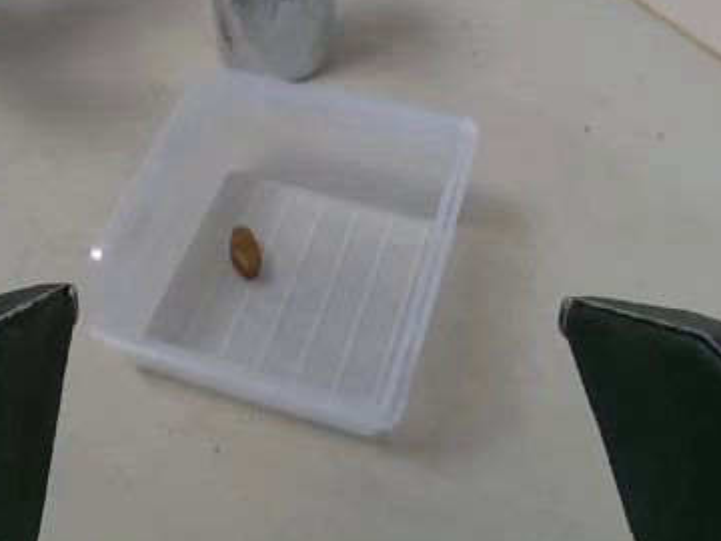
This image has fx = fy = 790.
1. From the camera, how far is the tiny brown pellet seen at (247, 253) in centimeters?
Roughly 27.3 centimetres
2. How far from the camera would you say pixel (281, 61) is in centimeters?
Roughly 33.3 centimetres
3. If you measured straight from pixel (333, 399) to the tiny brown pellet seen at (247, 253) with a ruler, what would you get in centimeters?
Roughly 6.1 centimetres
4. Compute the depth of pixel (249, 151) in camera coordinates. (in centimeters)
Roughly 30.9 centimetres
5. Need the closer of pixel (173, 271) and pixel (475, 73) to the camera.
Pixel (173, 271)
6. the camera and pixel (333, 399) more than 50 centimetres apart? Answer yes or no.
No
